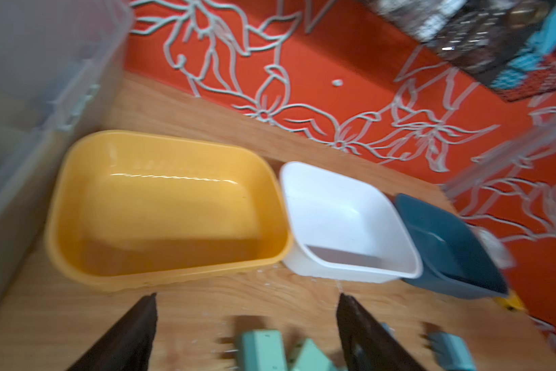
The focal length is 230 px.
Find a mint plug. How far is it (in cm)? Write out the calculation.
Position in the image: (262, 357)
Edge pixels: (236, 360), (284, 352)
Span in the image = √((284 − 236)² + (360 − 352)²) = 49 px
Real span ≈ 5.0 cm
Depth = focal length × real span / span in the image = 230 × 5.0 / 49 = 23.5 cm
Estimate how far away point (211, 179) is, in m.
0.361
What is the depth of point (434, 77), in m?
0.498
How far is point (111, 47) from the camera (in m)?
0.270
